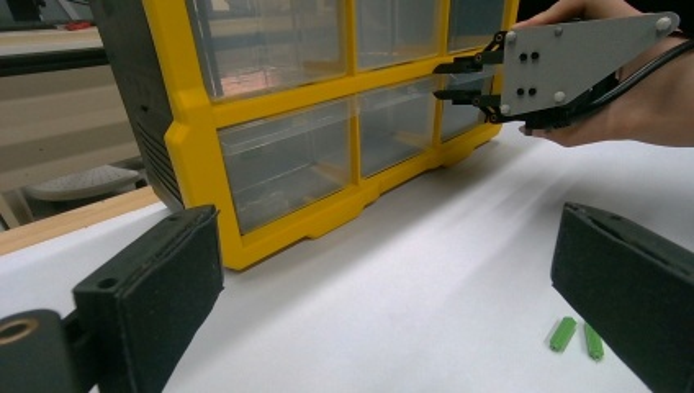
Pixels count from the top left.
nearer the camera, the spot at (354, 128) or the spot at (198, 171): the spot at (198, 171)
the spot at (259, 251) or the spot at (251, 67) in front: the spot at (251, 67)
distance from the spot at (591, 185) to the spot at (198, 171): 367 mm
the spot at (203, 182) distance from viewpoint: 212 mm
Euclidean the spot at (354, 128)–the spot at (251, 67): 102 mm
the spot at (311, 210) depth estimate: 290 mm
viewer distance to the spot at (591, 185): 358 mm
